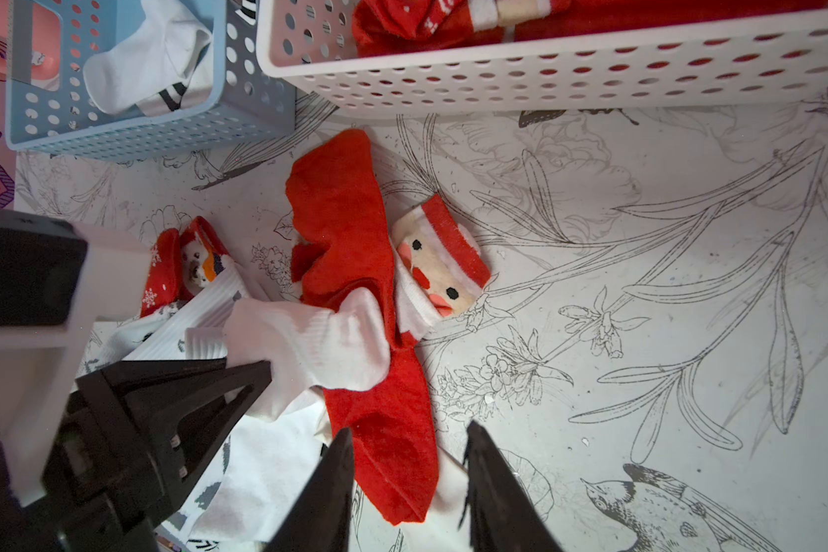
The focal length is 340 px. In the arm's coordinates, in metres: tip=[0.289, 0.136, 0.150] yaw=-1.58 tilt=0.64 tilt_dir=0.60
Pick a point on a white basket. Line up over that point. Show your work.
White basket: at (777, 57)
Going straight down, the gripper lands at: (494, 348)
Gap right in the image ≈ 0.117 m
Gap up in the image ≈ 0.125 m
Image right, in the arm's axes = (cos(yaw), sin(yaw)) = (cos(-1.58), sin(-1.58)) = (-0.009, -1.000)
Image up, in the arm's axes = (-sin(yaw), cos(yaw)) = (1.000, -0.009)
Move = gap right × image right + gap up × image up = 0.117 × (-0.009, -1.000) + 0.125 × (1.000, -0.009) = (0.124, -0.118) m
Target = tip + move = (0.289, 0.136) + (0.124, -0.118) = (0.413, 0.018) m
Length of the move = √(0.124² + (-0.118)²) = 0.171 m
Lined up already (within 0.02 m)? 0.171 ≥ 0.02, so no
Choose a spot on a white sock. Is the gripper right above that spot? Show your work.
White sock: at (151, 61)
Going straight down, the gripper lands at: (494, 348)
Gap right in the image ≈ -0.346 m
Gap up in the image ≈ 0.251 m
Image right, in the arm's axes = (cos(yaw), sin(yaw)) = (cos(-1.58), sin(-1.58)) = (-0.009, -1.000)
Image up, in the arm's axes = (-sin(yaw), cos(yaw)) = (1.000, -0.009)
Move = gap right × image right + gap up × image up = -0.346 × (-0.009, -1.000) + 0.251 × (1.000, -0.009) = (0.254, 0.344) m
Target = tip + move = (0.289, 0.136) + (0.254, 0.344) = (0.543, 0.480) m
Length of the move = √(0.254² + 0.344²) = 0.428 m
Lined up (within 0.02 m)? 0.428 ≥ 0.02, so no
